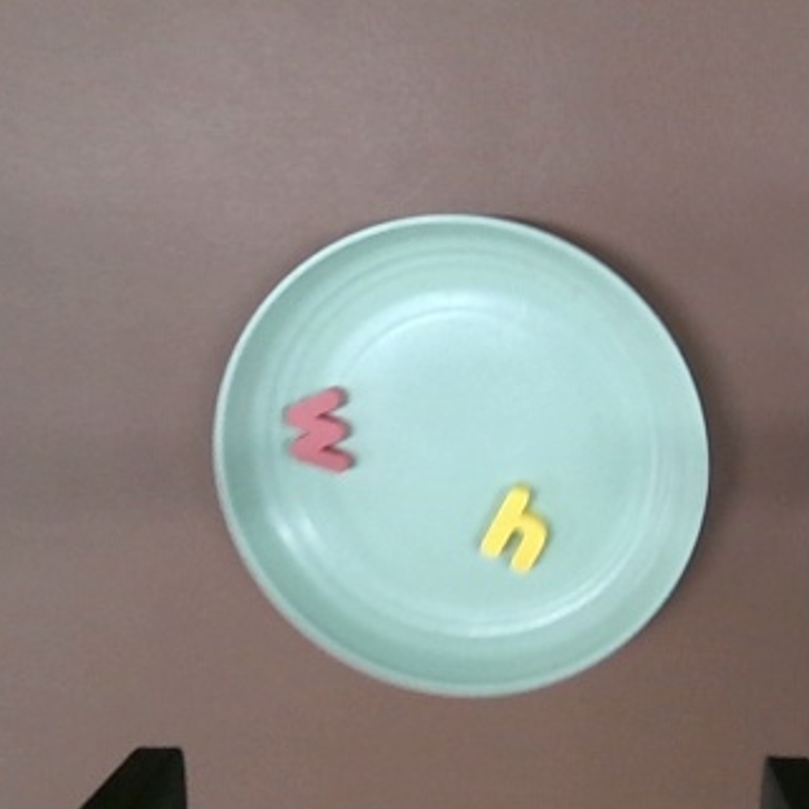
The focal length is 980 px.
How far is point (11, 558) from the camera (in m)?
0.454
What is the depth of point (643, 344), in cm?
38.0
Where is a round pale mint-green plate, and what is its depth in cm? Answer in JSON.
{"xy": [497, 364], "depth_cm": 40.2}
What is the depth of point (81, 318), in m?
0.420
